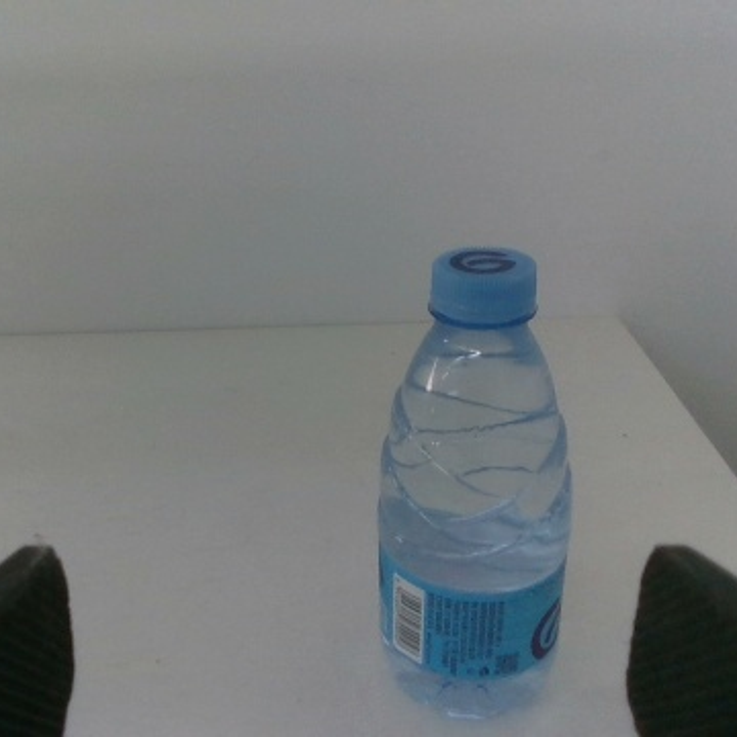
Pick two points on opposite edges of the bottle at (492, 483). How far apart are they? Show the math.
Physical size ≈ 5.9 cm
Endpoints: (381, 483), (570, 483)
Size in the image = 570 − 381 = 189 px
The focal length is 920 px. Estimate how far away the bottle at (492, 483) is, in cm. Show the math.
Depth = focal length × physical size ÷ size in the image = 920 × 5.9 ÷ 189 = 28.7 cm
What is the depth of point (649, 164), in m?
0.590
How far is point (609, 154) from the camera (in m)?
0.588
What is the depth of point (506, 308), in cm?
25.4
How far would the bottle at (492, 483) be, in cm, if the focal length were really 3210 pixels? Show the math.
Depth = focal length × physical size ÷ size in the image = 3210 × 5.9 ÷ 189 = 100.2 cm
